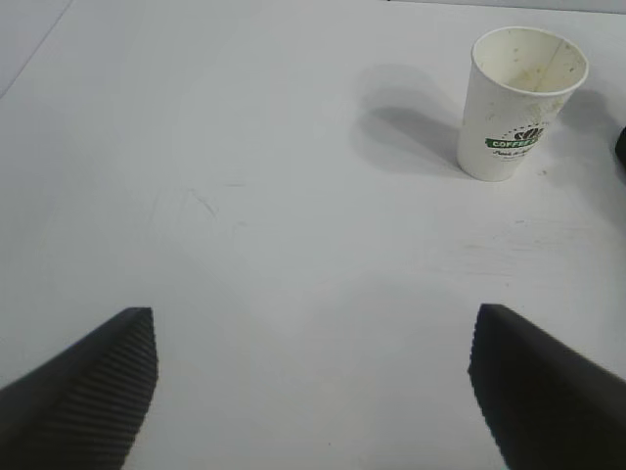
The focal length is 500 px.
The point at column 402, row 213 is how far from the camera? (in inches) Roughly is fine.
18in.
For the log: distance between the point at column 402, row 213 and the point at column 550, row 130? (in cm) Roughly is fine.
Close to 19cm.
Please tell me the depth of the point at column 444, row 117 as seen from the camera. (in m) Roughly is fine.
Roughly 0.53m.
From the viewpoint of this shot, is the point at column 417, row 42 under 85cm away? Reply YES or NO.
YES
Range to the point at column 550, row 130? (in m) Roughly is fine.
I'd estimate 0.52m.
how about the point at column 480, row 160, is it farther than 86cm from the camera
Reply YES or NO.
NO
